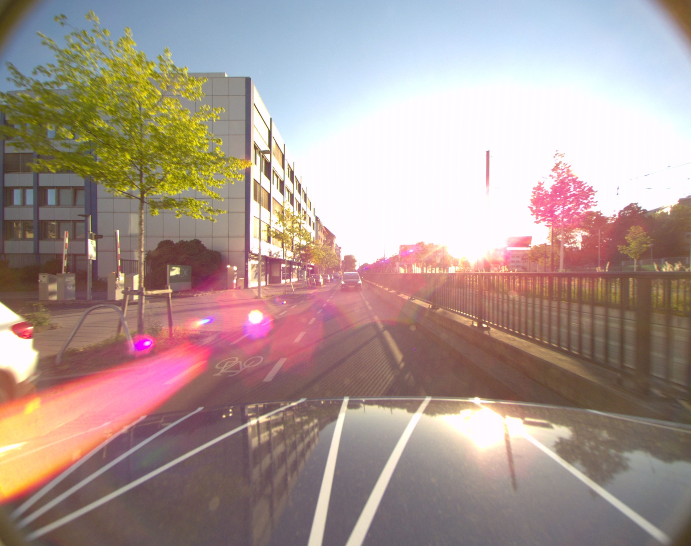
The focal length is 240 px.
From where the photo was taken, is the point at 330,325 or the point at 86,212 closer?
the point at 330,325

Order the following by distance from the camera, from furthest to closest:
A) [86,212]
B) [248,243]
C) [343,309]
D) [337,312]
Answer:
1. [86,212]
2. [248,243]
3. [343,309]
4. [337,312]

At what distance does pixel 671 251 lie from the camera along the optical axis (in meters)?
53.6

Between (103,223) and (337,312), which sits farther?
(103,223)

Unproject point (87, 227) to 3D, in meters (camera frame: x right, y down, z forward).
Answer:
(-25.47, -4.74, 23.78)

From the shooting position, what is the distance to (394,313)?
9.48m

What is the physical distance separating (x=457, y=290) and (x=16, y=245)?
40.1 metres

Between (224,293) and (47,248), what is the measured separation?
22933 millimetres

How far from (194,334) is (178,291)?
37.0ft

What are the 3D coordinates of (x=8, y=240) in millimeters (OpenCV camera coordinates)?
(-33821, -3477, 24218)

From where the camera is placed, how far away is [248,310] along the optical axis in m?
10.7

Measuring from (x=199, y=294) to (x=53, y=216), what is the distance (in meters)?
22.5

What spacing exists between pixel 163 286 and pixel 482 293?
18479mm

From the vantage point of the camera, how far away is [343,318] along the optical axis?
28.8 feet

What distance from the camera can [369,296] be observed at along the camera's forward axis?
16722mm

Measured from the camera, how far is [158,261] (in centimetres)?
1721

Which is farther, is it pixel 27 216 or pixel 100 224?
pixel 27 216

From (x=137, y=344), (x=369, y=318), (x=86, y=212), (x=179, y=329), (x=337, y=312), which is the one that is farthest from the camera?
(x=86, y=212)

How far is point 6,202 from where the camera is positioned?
2412 cm

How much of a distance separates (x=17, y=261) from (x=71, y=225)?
6449 millimetres

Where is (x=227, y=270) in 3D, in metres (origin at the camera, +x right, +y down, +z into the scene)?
(-10.14, -0.46, 20.64)

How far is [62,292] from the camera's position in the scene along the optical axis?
10141 millimetres

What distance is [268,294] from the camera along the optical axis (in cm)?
1696
